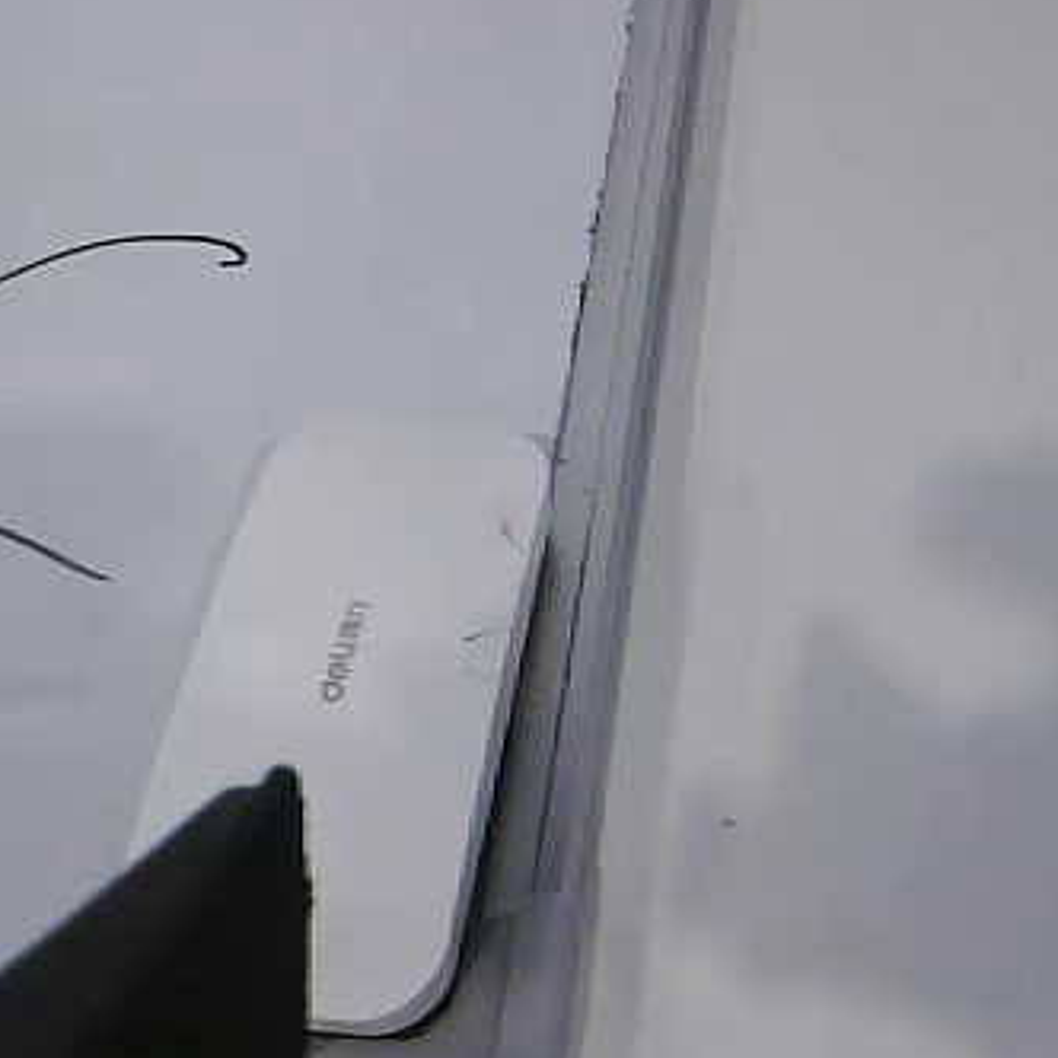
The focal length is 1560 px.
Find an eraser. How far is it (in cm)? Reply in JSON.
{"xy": [355, 718], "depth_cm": 29.5}
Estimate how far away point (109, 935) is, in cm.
9.3
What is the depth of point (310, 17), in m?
0.467
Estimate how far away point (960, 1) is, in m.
0.478
